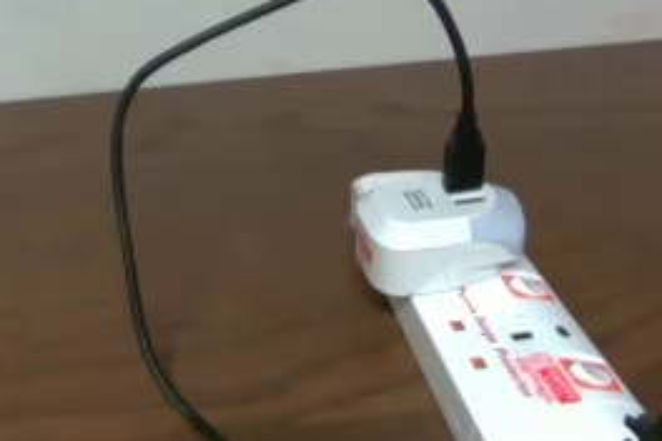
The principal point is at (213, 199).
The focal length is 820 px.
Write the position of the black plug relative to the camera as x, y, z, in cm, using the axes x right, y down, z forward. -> (10.6, -2.0, 34.6)
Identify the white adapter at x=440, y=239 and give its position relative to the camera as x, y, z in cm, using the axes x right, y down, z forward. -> (9.4, 1.7, 33.7)
